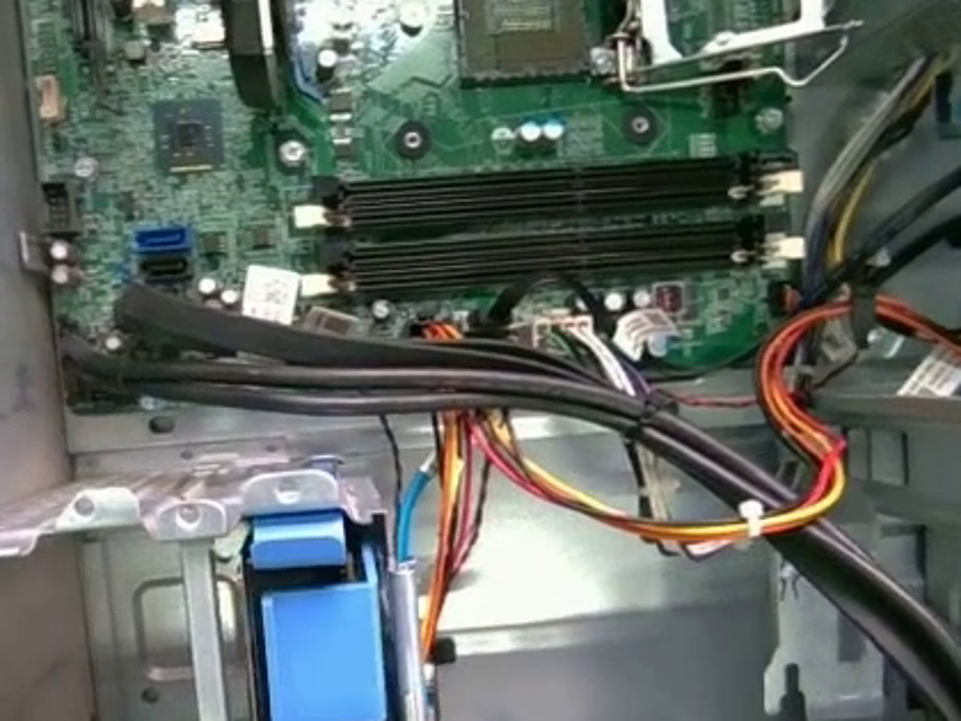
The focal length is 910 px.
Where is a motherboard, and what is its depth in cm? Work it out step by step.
Location: (332, 127)
Opposite edges: (37, 145), (785, 145)
Apparent size = 785 - 37 = 748 px
True size ~ 24.5 cm
Depth = focal length * true size / apparent size = 910 * 24.5 / 748 = 29.8 cm
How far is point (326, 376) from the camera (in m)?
0.23
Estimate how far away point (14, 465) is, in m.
0.26
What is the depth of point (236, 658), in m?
0.17
